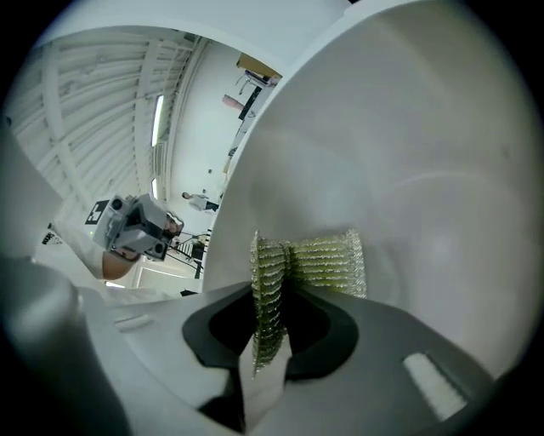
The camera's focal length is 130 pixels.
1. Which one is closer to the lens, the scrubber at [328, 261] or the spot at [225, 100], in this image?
the scrubber at [328, 261]
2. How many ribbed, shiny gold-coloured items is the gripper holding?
Just one
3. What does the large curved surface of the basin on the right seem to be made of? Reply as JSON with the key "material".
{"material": "smooth, glossy ceramic or plastic"}
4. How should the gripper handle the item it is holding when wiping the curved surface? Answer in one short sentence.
Keep a firm grip on it and press gently while following the curve.
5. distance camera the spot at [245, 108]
It's roughly 40.8in from the lens.
